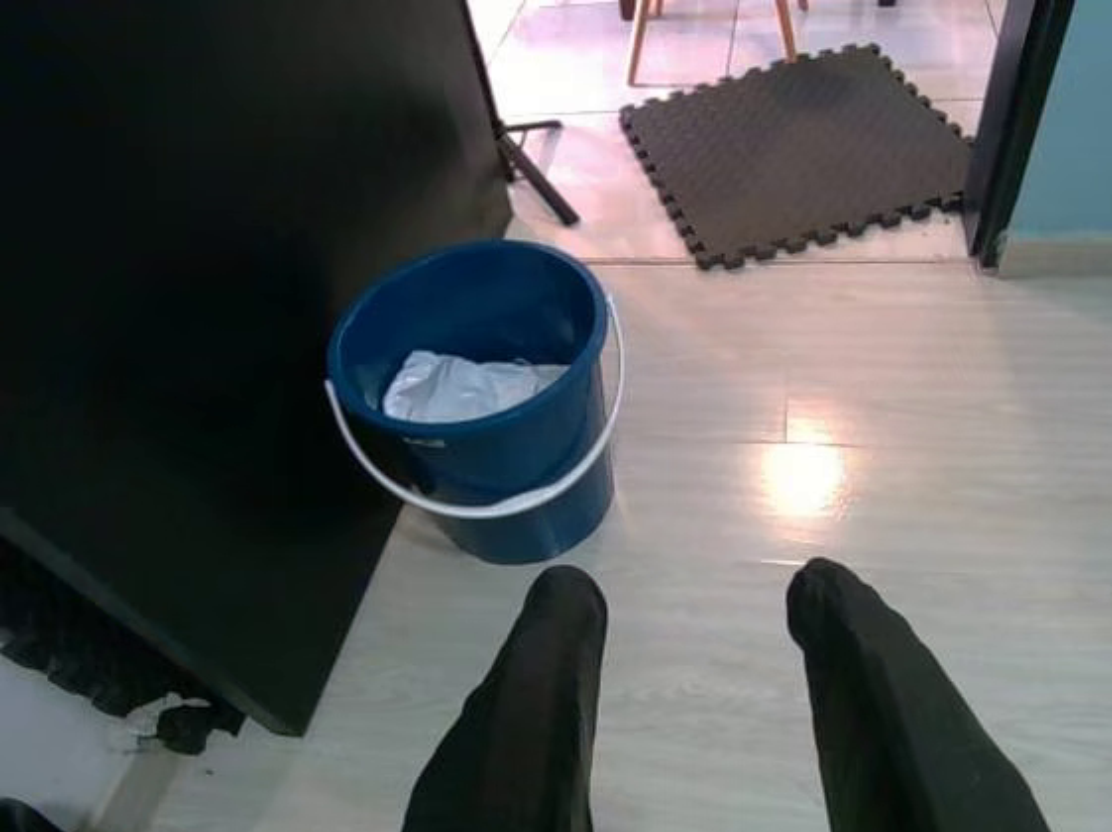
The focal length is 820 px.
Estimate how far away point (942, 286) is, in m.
1.106
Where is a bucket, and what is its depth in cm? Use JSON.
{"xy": [512, 484], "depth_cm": 78.5}
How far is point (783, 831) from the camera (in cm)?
71.5
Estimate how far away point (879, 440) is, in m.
0.957
